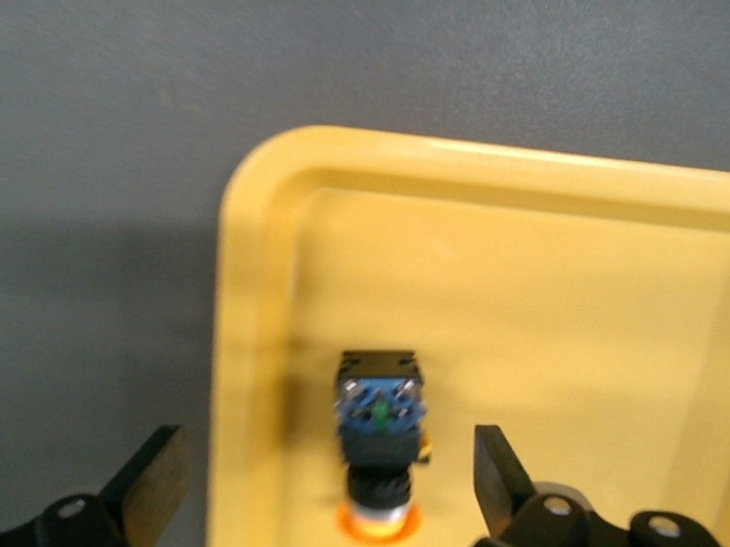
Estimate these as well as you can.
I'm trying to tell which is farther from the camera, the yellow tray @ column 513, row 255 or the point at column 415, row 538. Farther: the point at column 415, row 538
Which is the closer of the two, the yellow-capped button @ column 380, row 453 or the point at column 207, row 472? The yellow-capped button @ column 380, row 453 is closer to the camera.
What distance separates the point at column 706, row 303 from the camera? Its depth is about 217 millimeters.
